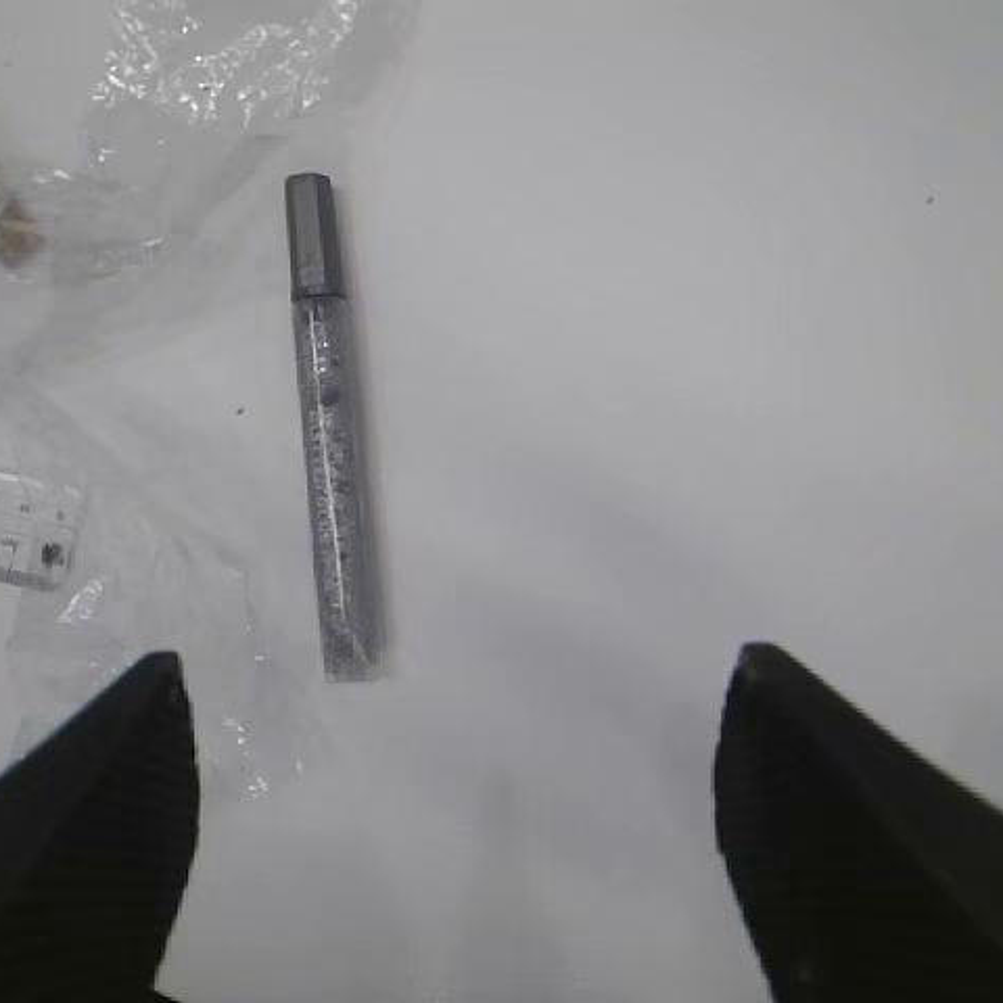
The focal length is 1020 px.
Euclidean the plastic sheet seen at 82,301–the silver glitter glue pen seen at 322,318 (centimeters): 7
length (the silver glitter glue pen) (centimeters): 13
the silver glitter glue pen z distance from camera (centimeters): 26
